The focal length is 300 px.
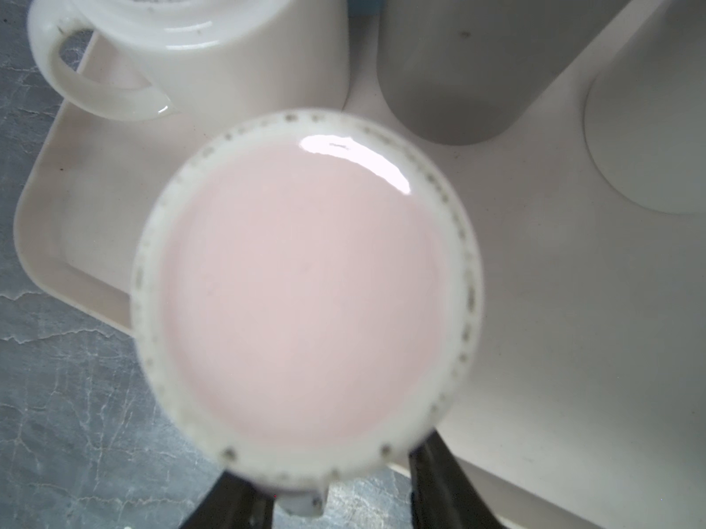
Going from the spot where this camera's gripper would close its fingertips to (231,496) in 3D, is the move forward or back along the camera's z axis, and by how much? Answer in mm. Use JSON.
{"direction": "back", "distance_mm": 33}

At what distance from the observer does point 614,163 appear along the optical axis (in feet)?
0.447

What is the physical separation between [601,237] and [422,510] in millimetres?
139

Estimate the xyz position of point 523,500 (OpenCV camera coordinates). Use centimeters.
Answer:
(7.7, 10.0, 14.2)

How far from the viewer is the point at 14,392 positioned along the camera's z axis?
0.153 m

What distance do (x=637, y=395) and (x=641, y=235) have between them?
6.9 cm

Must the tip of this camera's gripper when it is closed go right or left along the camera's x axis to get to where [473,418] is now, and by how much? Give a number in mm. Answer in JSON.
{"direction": "right", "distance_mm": 60}

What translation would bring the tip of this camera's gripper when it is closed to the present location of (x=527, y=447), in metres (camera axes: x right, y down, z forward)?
(0.084, 0.032, 0.047)

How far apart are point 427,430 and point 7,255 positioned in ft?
0.747

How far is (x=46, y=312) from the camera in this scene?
154mm

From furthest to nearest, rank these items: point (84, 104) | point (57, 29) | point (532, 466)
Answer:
point (532, 466)
point (84, 104)
point (57, 29)

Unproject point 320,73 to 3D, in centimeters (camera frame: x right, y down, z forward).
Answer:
(-1.2, -6.7, 10.9)

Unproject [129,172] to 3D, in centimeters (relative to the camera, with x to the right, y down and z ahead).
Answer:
(-11.8, -4.6, 15.2)

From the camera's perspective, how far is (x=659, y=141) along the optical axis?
11.5 centimetres

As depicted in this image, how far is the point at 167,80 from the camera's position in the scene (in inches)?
3.51

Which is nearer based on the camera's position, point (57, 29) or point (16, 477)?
point (57, 29)

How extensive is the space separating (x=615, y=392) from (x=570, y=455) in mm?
34

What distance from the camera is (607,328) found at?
0.473 ft

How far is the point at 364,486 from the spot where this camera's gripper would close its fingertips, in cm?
7.2

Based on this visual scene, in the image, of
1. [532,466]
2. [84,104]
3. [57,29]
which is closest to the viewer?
[57,29]

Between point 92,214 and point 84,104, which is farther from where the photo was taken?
point 92,214

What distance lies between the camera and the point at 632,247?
145 millimetres

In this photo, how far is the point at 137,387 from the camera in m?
0.151

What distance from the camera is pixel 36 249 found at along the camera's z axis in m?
0.146

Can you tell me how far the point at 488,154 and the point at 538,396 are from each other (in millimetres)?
110

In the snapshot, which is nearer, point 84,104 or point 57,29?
point 57,29

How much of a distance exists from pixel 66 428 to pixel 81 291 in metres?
0.066
